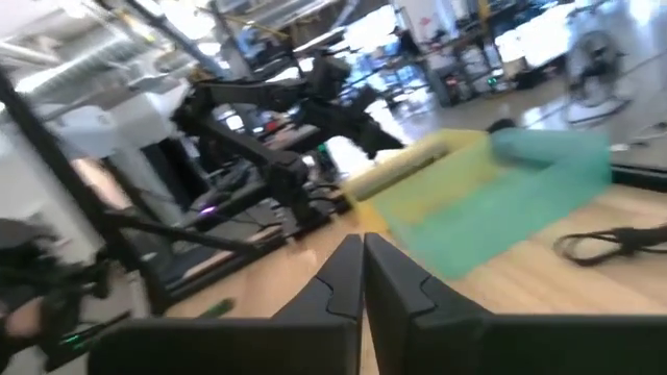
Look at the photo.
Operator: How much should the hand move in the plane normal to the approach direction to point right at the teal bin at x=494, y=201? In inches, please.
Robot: Move the gripper 6.6 inches right and 3.3 inches down.
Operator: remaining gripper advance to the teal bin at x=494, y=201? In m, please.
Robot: About 0.240 metres.
